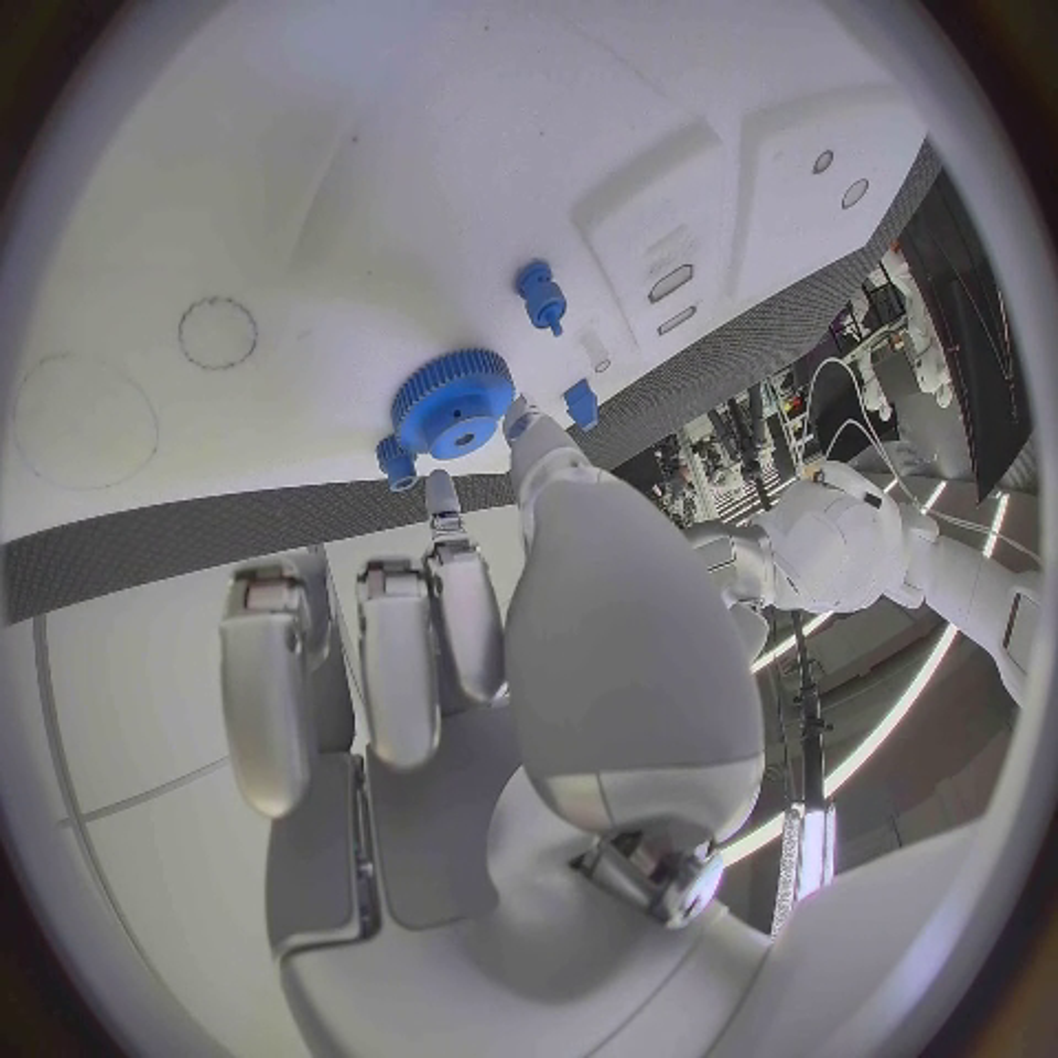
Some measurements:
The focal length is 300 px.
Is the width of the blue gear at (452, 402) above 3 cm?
Yes.

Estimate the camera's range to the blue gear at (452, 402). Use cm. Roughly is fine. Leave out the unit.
12

